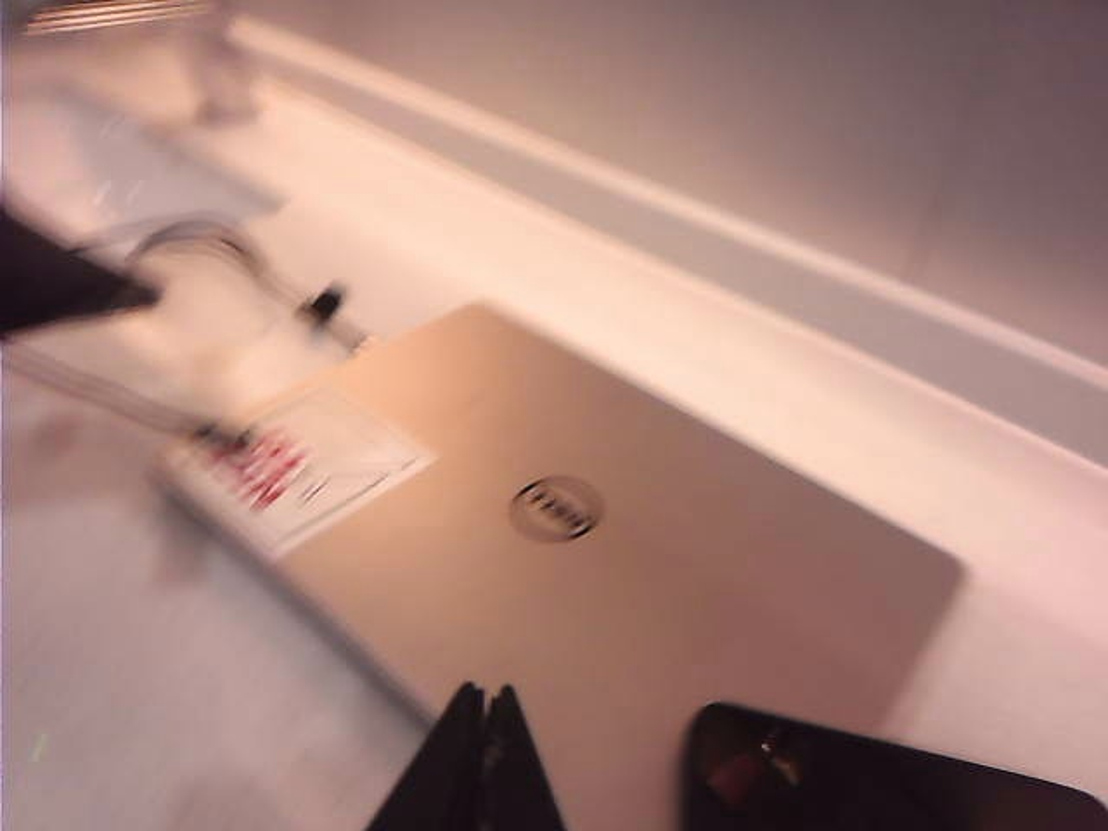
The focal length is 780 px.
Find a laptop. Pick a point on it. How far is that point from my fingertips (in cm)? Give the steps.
Where the fingertips would meet: at (490, 719), depth ≈ 9.6 cm
Laptop: at (475, 501), depth ≈ 37.2 cm
Ahead = object depth − fingertip depth = 37.2 − 9.6 = 27.6 cm
Right of the fingertips ≈ -3.3 cm
Down from the fingertips ≈ 0.5 cm
Total distance = √(ahead² + right² + down²) = √(27.6² + (-3.3)² + 0.5²) = 27.8 cm
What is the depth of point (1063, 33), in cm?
40.0
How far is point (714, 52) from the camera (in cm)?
52.6
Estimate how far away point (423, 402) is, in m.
0.43
